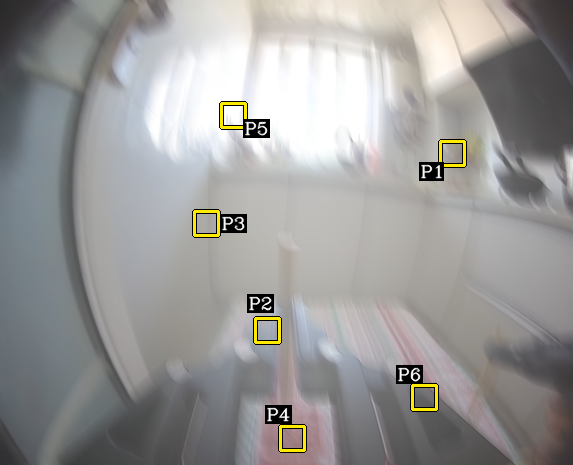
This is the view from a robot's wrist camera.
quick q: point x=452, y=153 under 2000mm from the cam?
yes
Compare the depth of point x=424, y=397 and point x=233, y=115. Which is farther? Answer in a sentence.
Looking at point x=424, y=397 and point x=233, y=115, the one further back is point x=233, y=115.
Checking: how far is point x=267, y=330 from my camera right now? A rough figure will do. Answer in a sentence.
From where the picture was taken, point x=267, y=330 is about 92mm away.
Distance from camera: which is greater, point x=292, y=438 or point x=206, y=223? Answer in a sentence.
Between point x=292, y=438 and point x=206, y=223, the one lying at greater depth is point x=206, y=223.
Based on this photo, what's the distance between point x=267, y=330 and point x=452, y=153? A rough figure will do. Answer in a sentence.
Between point x=267, y=330 and point x=452, y=153, the distance is 1736mm.
